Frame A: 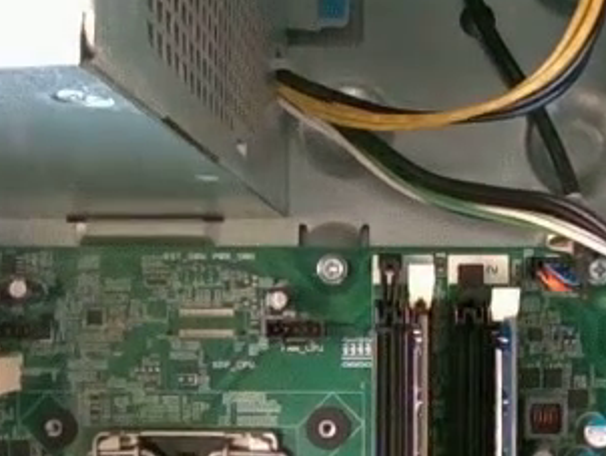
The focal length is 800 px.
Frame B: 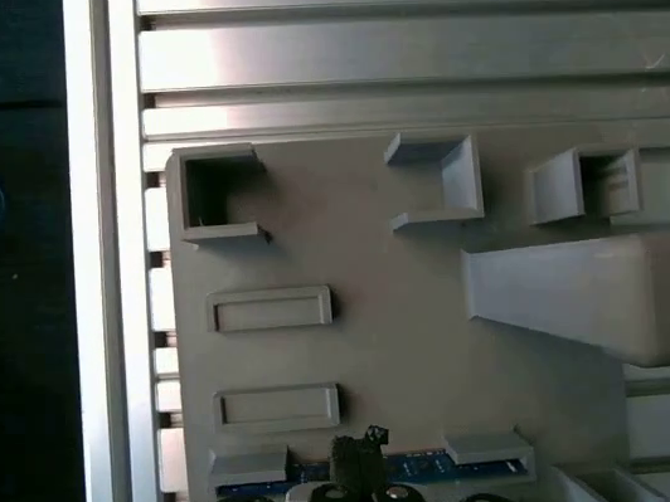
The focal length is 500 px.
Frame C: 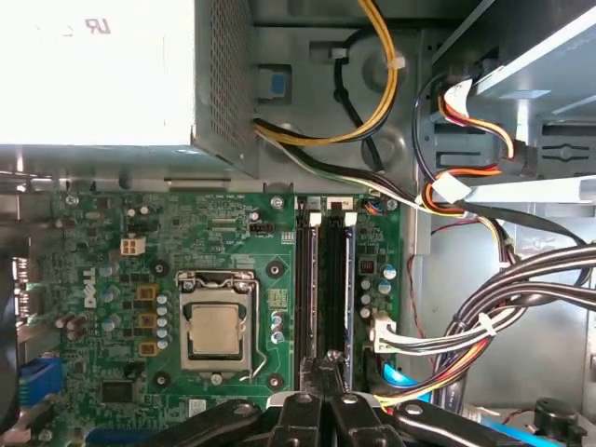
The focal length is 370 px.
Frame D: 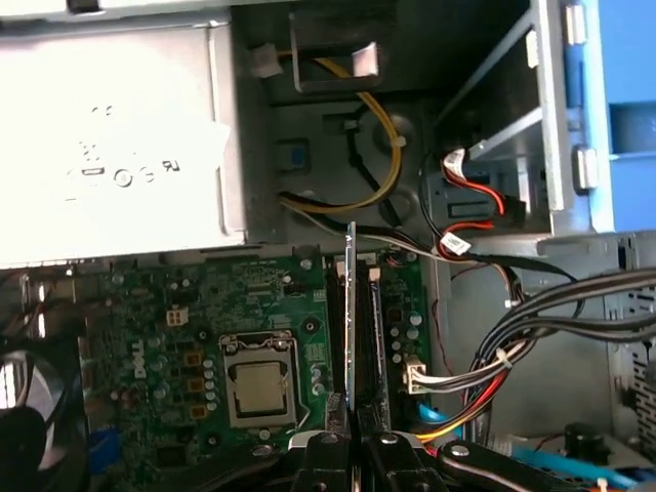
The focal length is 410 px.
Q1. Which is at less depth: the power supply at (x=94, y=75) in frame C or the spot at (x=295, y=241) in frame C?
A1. the power supply at (x=94, y=75) in frame C

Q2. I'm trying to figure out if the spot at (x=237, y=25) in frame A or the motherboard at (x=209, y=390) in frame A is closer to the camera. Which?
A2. the spot at (x=237, y=25) in frame A

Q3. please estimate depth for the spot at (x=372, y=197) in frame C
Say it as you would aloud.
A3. two hundred thirty-six millimetres

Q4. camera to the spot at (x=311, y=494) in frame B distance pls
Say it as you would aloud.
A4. one hundred sixteen millimetres

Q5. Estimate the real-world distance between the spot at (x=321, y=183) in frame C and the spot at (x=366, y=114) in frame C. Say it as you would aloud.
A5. fifty-five millimetres

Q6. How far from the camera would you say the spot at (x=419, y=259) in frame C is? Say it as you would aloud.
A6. two hundred fifty-four millimetres

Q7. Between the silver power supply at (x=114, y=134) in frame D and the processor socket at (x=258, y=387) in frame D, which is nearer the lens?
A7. the silver power supply

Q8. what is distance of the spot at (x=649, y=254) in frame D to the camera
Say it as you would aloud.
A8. two hundred eighty-three millimetres

